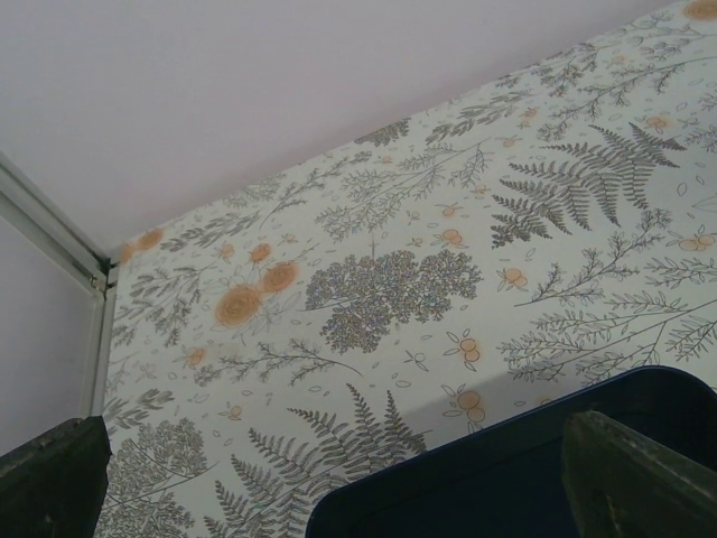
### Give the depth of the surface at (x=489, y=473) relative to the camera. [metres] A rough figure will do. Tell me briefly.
The depth of the surface at (x=489, y=473) is 0.26 metres.

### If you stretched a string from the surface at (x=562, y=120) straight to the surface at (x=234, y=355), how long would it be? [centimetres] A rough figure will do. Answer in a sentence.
The distance from the surface at (x=562, y=120) to the surface at (x=234, y=355) is 33 centimetres.

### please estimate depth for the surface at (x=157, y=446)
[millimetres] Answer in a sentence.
Looking through the camera, the surface at (x=157, y=446) is about 327 millimetres away.

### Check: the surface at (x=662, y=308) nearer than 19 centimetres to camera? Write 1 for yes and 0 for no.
0

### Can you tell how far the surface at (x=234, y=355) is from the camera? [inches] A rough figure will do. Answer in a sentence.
From where the picture was taken, the surface at (x=234, y=355) is about 14 inches away.

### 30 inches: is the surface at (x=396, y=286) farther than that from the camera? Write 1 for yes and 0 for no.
0

